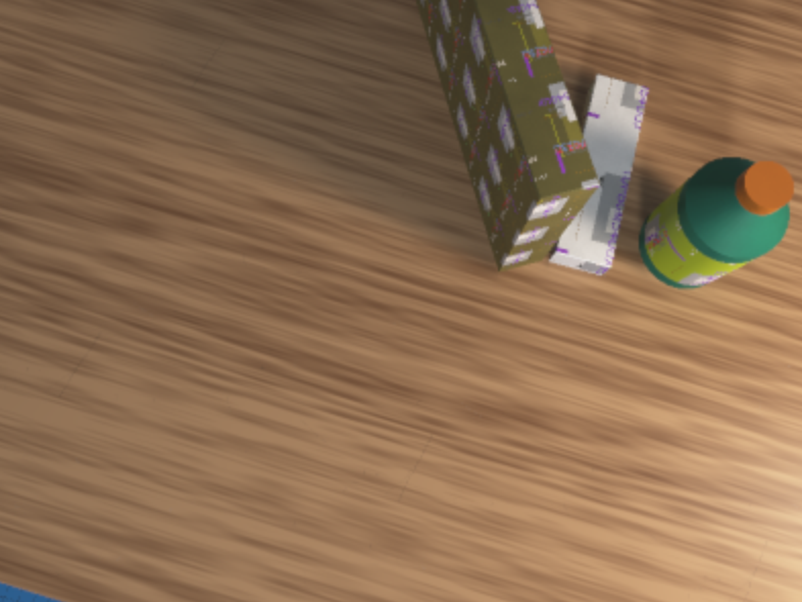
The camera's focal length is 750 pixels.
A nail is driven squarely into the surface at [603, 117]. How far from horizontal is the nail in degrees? 90 deg
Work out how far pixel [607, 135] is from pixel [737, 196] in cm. 14.0 centimeters
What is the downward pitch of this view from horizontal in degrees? 80 deg
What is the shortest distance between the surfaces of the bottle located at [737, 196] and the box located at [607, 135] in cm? 2.2 centimeters
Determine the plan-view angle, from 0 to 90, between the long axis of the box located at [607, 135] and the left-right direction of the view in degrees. 75 deg
